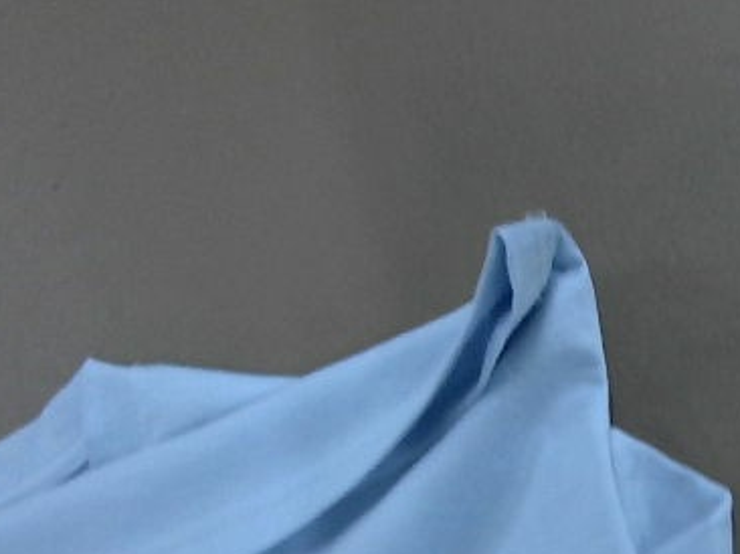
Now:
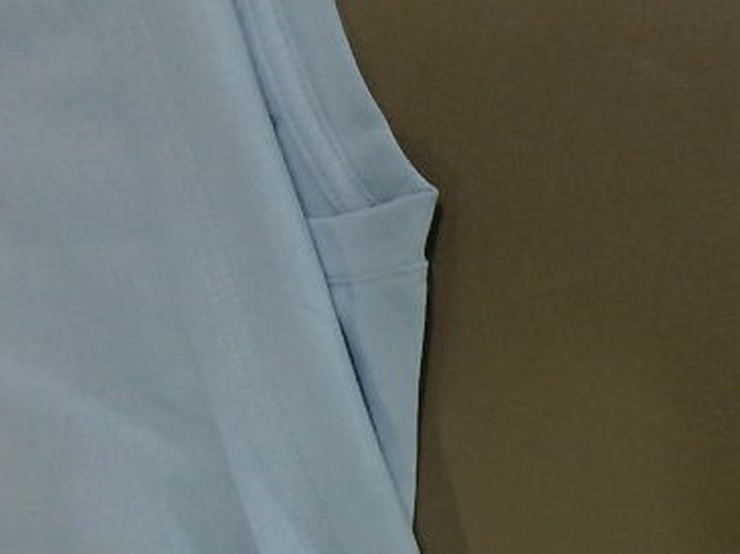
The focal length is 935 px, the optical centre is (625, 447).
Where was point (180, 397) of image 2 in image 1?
out of view
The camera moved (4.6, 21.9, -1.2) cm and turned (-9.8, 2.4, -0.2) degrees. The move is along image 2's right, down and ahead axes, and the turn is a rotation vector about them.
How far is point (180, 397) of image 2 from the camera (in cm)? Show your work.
Same point in image 1: out of view, so can't triangulate
Depth: about 26.6 cm
